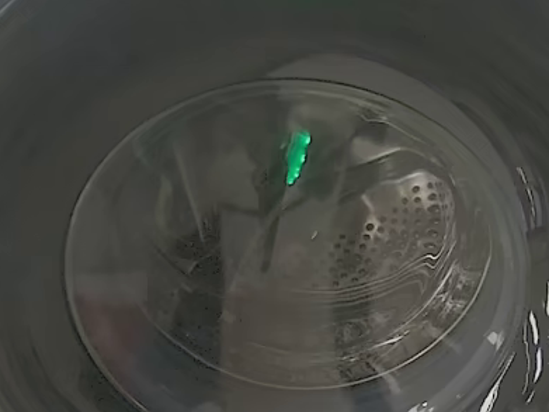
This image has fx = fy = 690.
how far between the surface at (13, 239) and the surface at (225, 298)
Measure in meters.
0.144 meters
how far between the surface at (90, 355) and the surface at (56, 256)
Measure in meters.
0.077 meters
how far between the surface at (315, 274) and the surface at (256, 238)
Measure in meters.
0.050 meters
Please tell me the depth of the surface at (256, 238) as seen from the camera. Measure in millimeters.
469 millimeters
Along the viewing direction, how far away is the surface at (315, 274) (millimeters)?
482 millimeters
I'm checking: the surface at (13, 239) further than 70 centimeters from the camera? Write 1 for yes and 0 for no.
0
